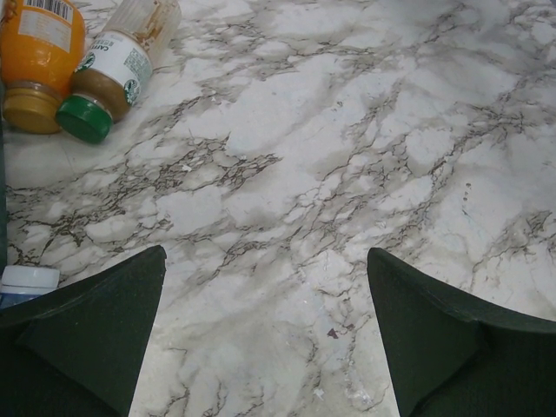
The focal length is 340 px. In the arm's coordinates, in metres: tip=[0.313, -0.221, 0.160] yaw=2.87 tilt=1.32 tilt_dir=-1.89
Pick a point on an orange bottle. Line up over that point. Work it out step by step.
Orange bottle: at (43, 30)
Going straight down, the gripper lands at: (240, 310)
Offset right in the picture ≈ -0.179 m
Offset up in the picture ≈ 0.210 m
Picture right, in the arm's axes = (cos(yaw), sin(yaw)) = (cos(2.87), sin(2.87)) = (-0.963, 0.268)
Picture up, in the arm's axes = (-sin(yaw), cos(yaw)) = (-0.268, -0.963)
Move = offset right · picture right + offset up · picture up = -0.179 · (-0.963, 0.268) + 0.210 · (-0.268, -0.963) = (0.116, -0.250) m
Target = tip + move = (0.313, -0.221) + (0.116, -0.250) = (0.429, -0.471) m
Distance to move = √(0.116² + (-0.250)²) = 0.276 m
Lined up to begin with (within 0.02 m)? 0.276 ≥ 0.02, so no
